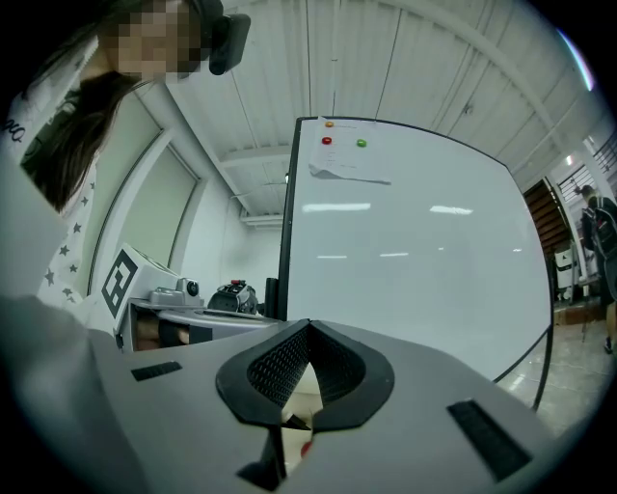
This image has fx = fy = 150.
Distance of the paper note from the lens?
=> 0.32m.
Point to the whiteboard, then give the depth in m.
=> column 414, row 241, 0.26m
